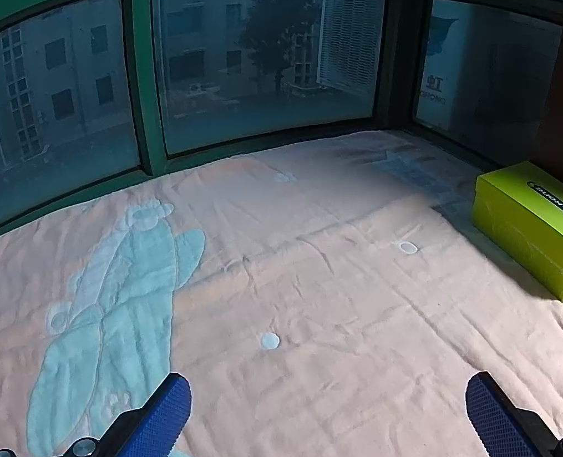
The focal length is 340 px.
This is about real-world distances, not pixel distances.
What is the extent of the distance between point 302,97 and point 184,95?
0.925 ft

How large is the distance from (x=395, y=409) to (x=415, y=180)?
465mm

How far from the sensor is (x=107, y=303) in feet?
1.245

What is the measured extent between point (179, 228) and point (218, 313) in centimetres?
19.0

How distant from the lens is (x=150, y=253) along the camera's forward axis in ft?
1.497

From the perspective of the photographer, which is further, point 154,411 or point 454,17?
point 454,17

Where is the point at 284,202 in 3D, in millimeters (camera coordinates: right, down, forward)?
(4, -42, 550)

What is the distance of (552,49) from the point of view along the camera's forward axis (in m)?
0.464

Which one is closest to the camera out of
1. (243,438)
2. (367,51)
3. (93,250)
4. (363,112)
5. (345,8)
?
(243,438)

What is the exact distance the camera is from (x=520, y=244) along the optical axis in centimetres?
39.4

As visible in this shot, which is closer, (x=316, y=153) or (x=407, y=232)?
(x=407, y=232)

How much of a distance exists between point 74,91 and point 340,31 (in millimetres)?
592

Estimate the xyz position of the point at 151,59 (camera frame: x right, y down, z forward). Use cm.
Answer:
(-25.1, -32.4, 55.9)

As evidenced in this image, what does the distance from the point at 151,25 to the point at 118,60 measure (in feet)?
0.287

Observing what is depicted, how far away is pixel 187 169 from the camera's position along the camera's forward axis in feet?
2.197

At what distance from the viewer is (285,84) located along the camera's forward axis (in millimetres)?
742

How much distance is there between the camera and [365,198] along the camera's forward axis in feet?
1.808

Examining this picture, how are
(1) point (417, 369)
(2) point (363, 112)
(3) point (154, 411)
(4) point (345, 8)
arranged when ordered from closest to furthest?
(3) point (154, 411), (1) point (417, 369), (4) point (345, 8), (2) point (363, 112)

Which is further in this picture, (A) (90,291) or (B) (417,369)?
(A) (90,291)

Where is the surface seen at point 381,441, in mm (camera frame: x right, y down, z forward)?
(78, 172, 229)

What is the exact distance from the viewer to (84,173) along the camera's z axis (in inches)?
24.35

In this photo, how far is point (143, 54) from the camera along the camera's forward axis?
0.540 m

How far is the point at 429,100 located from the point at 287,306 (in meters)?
0.961
